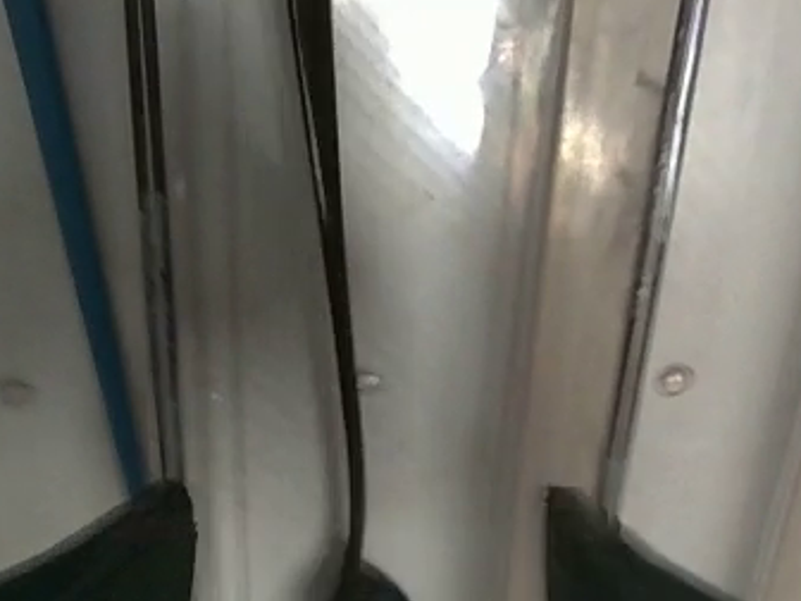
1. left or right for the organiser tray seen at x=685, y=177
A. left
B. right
B
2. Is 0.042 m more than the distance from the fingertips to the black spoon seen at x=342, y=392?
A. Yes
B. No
B
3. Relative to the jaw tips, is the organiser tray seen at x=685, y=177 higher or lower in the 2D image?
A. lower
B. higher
B
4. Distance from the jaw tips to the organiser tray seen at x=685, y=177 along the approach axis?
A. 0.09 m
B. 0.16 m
A
